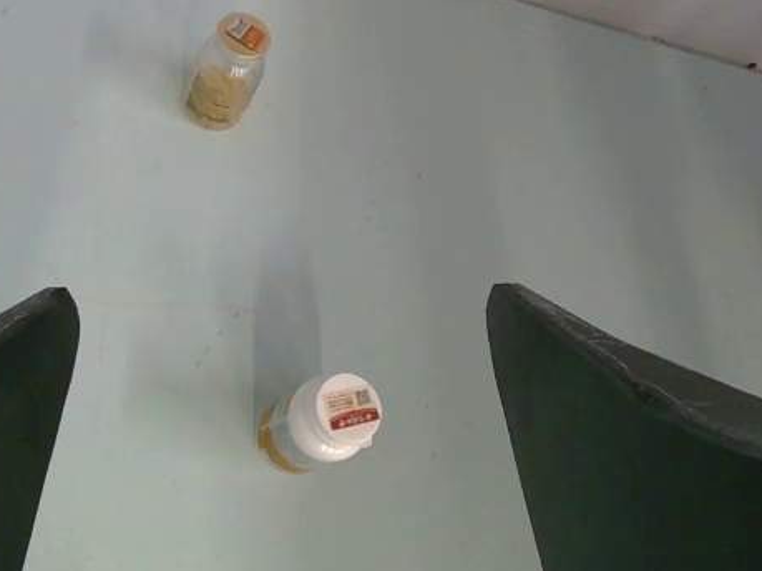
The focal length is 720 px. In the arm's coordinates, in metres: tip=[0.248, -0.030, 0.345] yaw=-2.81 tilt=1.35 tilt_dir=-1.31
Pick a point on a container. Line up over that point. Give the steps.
Container: at (319, 425)
Spot straight below the gripper: (113, 482)
Offset right in the picture ~ 0.100 m
Offset up in the picture ~ 0.023 m
Picture right, in the arm's axes = (cos(yaw), sin(yaw)) = (cos(-2.81), sin(-2.81)) = (-0.946, -0.326)
Picture up, in the arm's axes = (-sin(yaw), cos(yaw)) = (0.326, -0.946)
Move = offset right * picture right + offset up * picture up = 0.100 * (-0.946, -0.326) + 0.023 * (0.326, -0.946) = (-0.087, -0.054) m
Goal = tip + move = (0.248, -0.030) + (-0.087, -0.054) = (0.161, -0.084) m
Distance to move = sqrt((-0.087)**2 + (-0.054)**2) = 0.102 m
Lined up before the move (within 0.02 m)? 0.102 >= 0.02, so no
